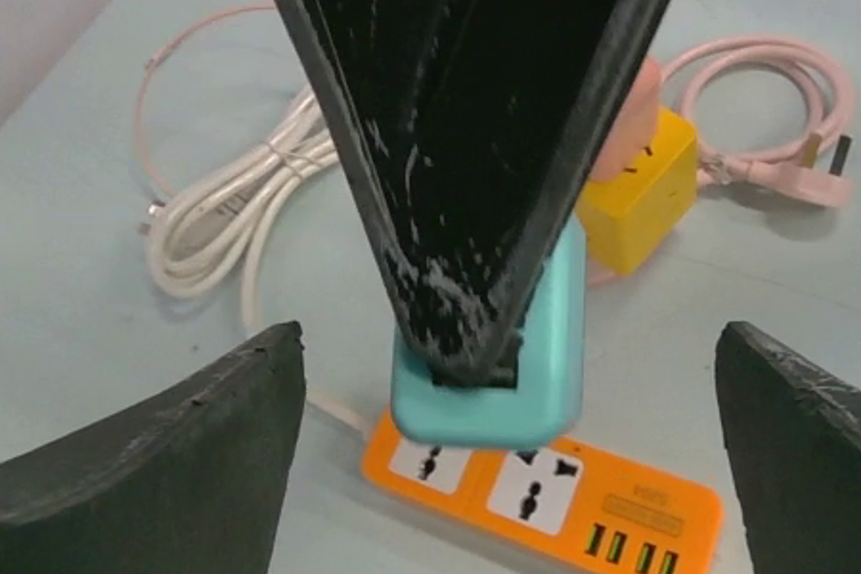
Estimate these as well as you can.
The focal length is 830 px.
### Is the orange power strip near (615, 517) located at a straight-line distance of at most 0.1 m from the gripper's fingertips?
no

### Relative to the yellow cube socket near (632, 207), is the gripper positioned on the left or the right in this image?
left

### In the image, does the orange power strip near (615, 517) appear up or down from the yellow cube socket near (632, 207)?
down

